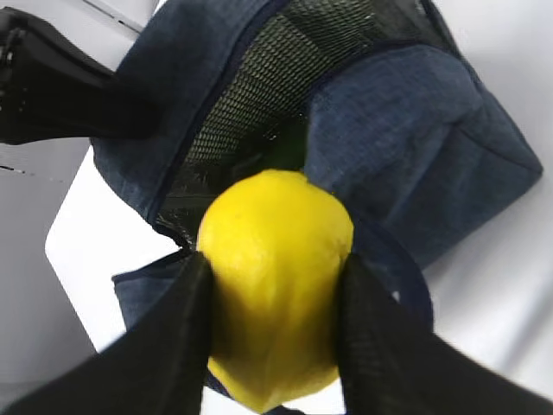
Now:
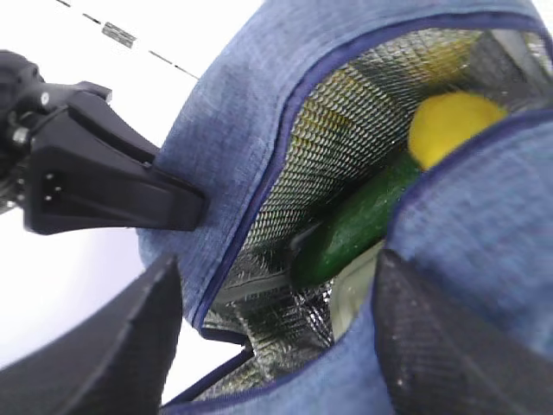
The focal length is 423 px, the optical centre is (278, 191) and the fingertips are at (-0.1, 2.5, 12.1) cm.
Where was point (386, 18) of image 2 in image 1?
out of view
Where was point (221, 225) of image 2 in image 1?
[171, 135]
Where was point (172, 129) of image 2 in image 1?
[130, 52]
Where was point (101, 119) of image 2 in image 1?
[57, 40]
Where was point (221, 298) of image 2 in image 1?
[167, 204]
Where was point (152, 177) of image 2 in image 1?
[110, 90]
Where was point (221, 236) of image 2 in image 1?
[171, 144]
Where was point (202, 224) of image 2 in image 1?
[154, 134]
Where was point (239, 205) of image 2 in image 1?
[187, 118]
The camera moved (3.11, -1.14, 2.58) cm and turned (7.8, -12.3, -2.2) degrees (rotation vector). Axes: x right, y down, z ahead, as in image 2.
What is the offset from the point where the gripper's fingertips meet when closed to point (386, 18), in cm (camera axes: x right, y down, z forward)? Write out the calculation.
Match in image 1: out of view, so can't triangulate
Estimated depth ≈ 12.4 cm
Right of the camera = (x - centre x) * depth / focal length = (386 - 278) * 12.4 / 423 = 3.2 cm
Down from the camera = (y - centre y) * depth / focal length = (18 - 191) * 12.4 / 423 = -5.1 cm
From the fingertips = (right, down, depth) - fingertips = (3.2, -5.1, 12.4) - (-0.1, 2.5, 12.1) = (3.3, -7.6, 0.3) cm
Between the fingers? no
